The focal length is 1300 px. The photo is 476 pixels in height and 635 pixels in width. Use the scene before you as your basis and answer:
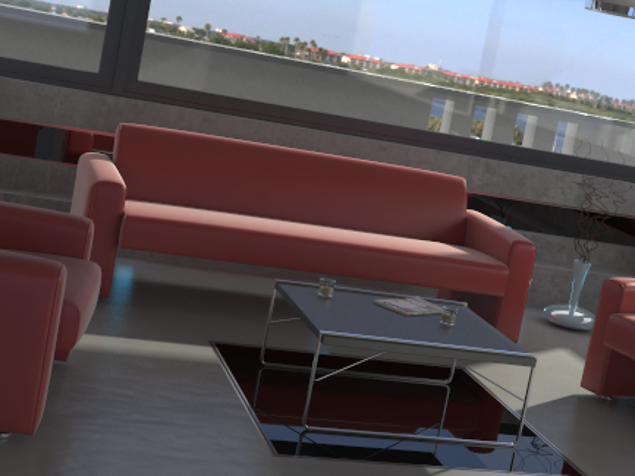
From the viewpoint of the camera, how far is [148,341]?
6534mm

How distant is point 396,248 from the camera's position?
7420 mm

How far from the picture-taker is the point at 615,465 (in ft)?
19.1

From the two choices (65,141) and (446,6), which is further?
(446,6)

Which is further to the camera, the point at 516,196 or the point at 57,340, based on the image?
the point at 516,196

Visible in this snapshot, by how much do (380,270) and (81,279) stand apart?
2.41 meters

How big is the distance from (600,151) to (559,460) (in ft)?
14.0

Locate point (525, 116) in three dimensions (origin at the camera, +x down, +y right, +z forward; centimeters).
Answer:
(-89, 151, 935)

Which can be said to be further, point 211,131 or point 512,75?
point 512,75

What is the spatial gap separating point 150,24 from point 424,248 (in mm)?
2462

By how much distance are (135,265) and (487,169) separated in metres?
2.62

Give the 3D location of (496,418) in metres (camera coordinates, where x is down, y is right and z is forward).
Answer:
(0.87, 0.87, 6.26)

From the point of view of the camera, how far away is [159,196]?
307 inches

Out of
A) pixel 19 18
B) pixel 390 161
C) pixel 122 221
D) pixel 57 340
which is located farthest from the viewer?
pixel 390 161

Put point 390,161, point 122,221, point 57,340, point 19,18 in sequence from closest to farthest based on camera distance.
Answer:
point 57,340 → point 122,221 → point 19,18 → point 390,161

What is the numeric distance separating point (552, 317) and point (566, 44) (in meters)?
2.08

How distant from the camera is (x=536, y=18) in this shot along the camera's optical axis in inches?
363

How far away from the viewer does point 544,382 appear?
7.09m

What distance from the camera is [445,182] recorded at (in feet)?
27.3

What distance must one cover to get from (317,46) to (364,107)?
543 millimetres

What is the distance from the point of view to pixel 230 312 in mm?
7430

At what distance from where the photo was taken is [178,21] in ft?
28.4

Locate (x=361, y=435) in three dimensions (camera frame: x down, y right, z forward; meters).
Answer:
(0.85, 0.19, 5.64)
